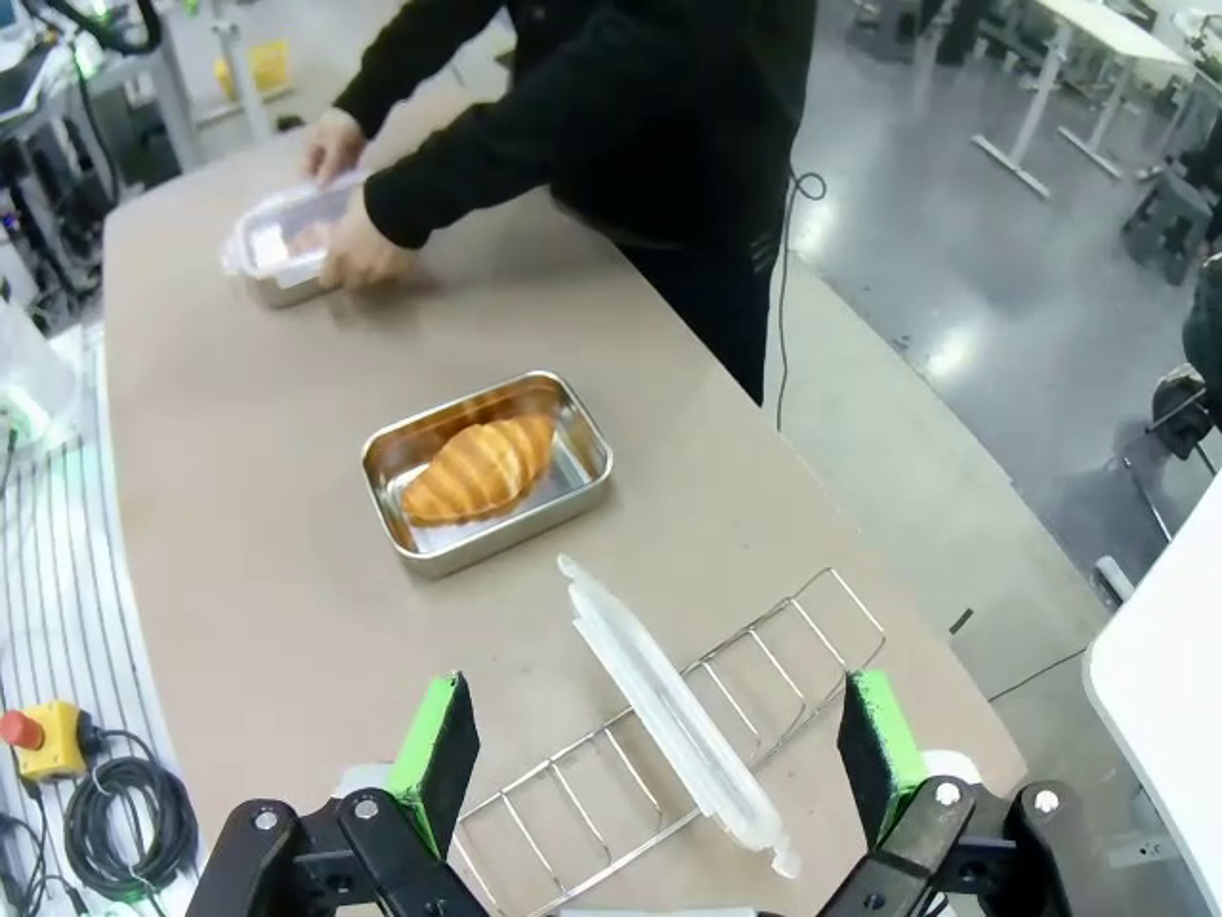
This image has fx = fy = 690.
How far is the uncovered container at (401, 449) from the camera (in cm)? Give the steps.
Real size ≈ 19.5 cm
Edges: (380, 516), (595, 424)
Size in pixels = √((595 − 380)² + (516 − 424)²) = 234 px
Distance from the camera = focal length × real size ÷ size in pixels = 690 × 19.5 ÷ 234 = 57.5 cm
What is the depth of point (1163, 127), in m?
3.069
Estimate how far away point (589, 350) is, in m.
0.673
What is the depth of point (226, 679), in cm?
47.9
